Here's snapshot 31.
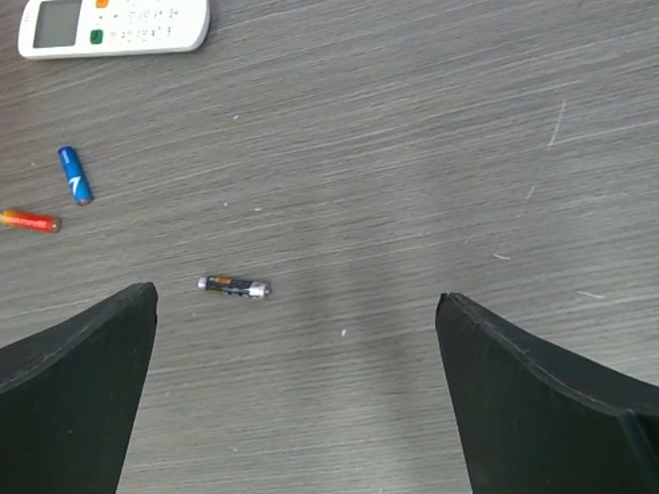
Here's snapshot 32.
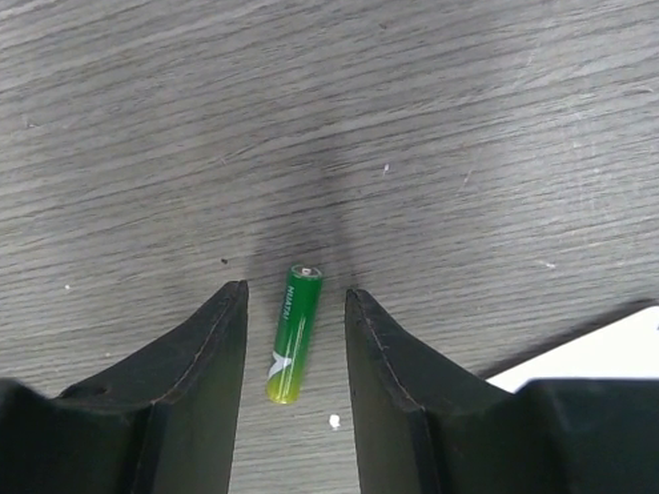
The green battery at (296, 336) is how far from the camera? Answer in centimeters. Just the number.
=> 15.3
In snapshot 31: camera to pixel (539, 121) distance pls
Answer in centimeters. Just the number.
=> 29.4
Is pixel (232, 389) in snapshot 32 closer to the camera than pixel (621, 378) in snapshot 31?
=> no
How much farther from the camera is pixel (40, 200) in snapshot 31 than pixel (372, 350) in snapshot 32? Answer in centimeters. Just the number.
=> 25.2
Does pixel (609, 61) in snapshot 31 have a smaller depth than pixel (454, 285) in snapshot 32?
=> no
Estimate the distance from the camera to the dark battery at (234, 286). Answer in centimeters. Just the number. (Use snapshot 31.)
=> 30.3
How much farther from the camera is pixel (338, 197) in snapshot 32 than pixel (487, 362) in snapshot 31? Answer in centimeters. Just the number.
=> 3.5
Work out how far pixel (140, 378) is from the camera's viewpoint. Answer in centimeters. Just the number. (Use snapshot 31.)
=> 13.6
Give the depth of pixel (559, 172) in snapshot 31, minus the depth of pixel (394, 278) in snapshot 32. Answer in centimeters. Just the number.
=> 13.5
